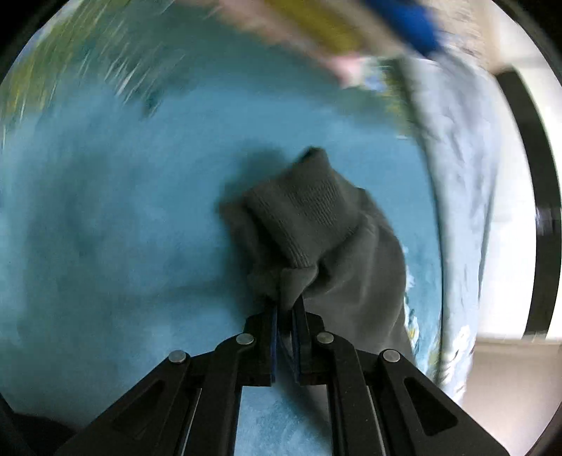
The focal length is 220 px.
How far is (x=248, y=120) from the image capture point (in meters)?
0.157

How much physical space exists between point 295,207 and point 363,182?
5.90 inches

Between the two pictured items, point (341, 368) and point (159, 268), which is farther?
point (159, 268)

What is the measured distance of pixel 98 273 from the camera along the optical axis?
0.307 feet

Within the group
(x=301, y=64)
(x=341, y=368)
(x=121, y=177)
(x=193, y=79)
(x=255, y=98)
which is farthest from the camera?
(x=301, y=64)

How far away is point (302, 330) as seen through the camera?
0.277 ft

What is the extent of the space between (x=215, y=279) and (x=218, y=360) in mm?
77

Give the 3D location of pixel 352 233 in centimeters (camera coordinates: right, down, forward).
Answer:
(4.8, -0.6, 13.9)

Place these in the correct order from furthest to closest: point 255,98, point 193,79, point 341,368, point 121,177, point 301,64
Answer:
point 301,64
point 255,98
point 193,79
point 121,177
point 341,368

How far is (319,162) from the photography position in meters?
0.133

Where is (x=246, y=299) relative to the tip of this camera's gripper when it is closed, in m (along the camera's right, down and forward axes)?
(-0.023, 0.006, 0.016)

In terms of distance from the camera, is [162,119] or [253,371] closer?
[253,371]

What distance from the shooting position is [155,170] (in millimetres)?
117

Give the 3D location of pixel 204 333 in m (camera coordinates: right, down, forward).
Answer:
(-0.050, 0.060, 0.127)

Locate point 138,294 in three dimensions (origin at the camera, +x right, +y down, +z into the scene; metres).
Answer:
(-0.085, 0.032, 0.107)

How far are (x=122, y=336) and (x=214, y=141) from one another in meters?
0.146

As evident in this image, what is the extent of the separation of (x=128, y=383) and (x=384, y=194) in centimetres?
32.6

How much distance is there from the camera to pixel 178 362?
0.200ft

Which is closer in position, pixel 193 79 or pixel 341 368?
pixel 341 368

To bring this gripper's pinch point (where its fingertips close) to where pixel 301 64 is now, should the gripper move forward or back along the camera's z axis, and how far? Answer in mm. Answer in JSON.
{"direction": "forward", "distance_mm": 74}

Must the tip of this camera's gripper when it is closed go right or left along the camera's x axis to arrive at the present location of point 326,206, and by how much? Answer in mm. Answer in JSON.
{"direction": "right", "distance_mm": 29}

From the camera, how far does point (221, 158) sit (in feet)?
0.471

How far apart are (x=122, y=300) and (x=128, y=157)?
89mm

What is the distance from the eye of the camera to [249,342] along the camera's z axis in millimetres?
75

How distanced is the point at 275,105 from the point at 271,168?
0.069 metres

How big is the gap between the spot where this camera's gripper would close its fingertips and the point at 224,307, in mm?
39

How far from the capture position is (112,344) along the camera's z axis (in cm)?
9.3
